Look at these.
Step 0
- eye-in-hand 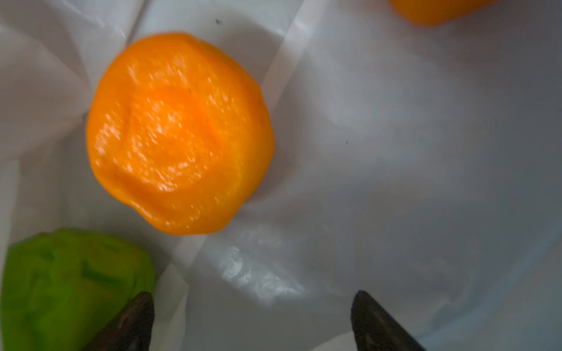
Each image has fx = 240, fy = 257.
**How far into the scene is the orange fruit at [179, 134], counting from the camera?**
8.5 cm

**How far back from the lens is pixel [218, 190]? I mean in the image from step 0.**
8.8 cm

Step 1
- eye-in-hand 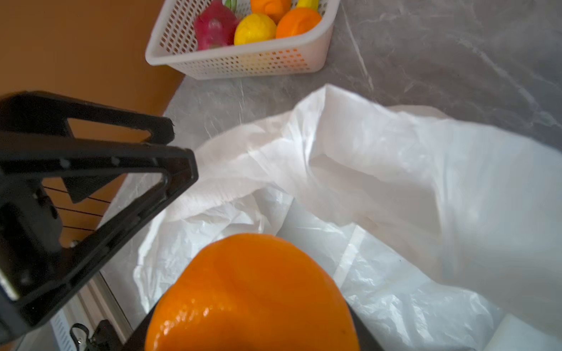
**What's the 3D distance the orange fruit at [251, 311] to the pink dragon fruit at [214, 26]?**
43.2 cm

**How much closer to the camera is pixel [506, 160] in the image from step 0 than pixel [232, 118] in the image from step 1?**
30.3 cm

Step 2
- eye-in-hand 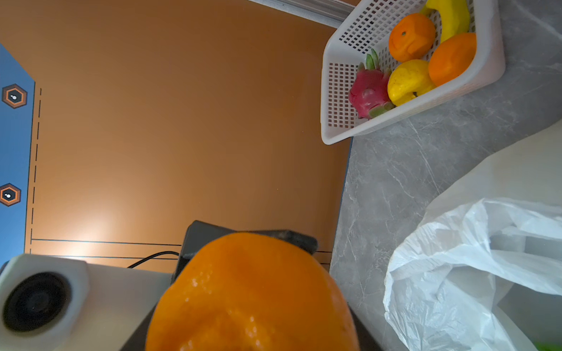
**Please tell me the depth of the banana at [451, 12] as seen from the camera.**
41.0 cm

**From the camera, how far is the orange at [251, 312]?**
6.0 cm

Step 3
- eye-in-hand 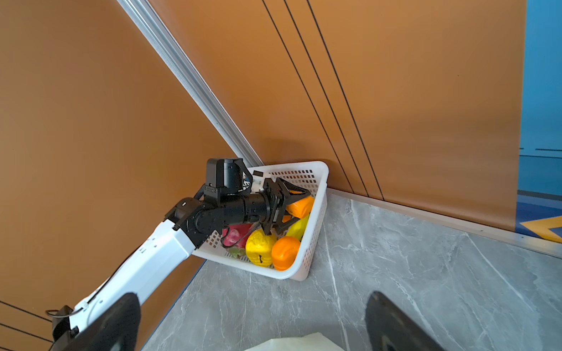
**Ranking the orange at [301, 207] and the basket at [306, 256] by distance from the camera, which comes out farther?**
the orange

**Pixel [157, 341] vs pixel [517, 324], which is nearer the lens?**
pixel [517, 324]

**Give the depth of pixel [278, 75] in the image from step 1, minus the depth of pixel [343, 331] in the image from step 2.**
34.4 cm

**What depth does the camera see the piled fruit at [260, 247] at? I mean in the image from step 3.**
53.5 cm

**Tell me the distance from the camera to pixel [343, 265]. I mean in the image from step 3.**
50.5 cm

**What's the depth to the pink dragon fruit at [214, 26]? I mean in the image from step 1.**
38.5 cm

